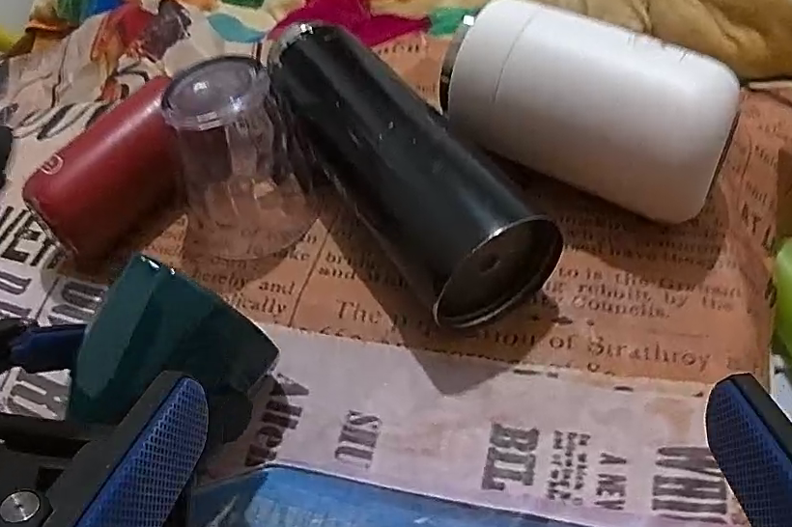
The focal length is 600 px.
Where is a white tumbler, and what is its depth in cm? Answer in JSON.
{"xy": [627, 117], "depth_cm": 24.9}
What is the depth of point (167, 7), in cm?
54.9
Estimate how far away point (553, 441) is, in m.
0.218
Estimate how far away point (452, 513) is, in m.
0.200
